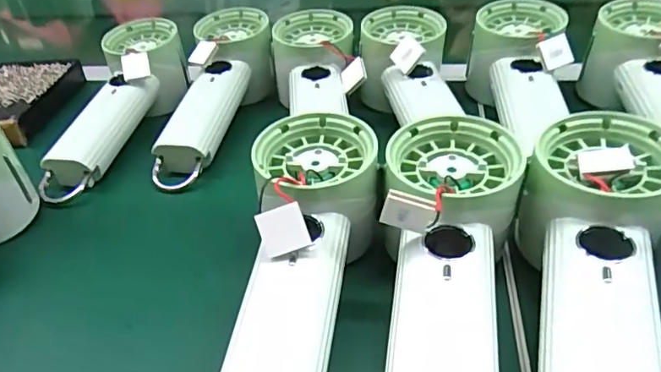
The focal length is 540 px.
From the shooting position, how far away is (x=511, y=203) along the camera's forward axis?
10.05 inches

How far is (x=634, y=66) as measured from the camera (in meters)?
0.399

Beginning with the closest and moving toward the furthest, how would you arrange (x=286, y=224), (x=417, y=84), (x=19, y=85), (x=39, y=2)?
(x=286, y=224), (x=417, y=84), (x=19, y=85), (x=39, y=2)

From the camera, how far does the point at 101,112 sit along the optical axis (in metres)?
0.423

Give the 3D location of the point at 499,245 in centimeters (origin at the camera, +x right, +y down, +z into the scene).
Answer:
(8.7, 3.2, 28.8)

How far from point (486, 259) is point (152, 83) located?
30.7 cm

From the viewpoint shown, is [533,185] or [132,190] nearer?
[533,185]

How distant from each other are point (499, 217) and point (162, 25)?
0.340 metres

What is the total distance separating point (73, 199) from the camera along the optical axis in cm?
35.7

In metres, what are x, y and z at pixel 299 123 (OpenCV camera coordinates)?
(-0.017, -0.033, 0.298)

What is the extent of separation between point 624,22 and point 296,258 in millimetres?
338

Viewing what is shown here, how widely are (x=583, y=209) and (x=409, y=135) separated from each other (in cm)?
8.7

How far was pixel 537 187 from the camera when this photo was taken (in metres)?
0.267

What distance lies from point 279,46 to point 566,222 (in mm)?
261

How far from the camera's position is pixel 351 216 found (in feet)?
0.882

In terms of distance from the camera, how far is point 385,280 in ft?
0.925

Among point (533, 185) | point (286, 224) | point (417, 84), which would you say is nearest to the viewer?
point (286, 224)

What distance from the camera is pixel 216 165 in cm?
38.8

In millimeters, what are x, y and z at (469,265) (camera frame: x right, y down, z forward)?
(59, 34, 235)

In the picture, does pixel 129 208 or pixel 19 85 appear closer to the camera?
pixel 129 208

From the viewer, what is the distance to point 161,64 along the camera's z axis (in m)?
0.442

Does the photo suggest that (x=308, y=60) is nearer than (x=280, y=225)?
No
